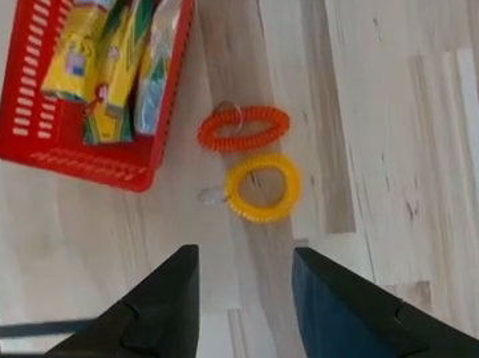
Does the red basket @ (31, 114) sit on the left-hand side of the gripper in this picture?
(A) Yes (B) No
A
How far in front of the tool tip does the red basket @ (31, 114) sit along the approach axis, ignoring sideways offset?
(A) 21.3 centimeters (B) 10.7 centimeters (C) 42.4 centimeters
A
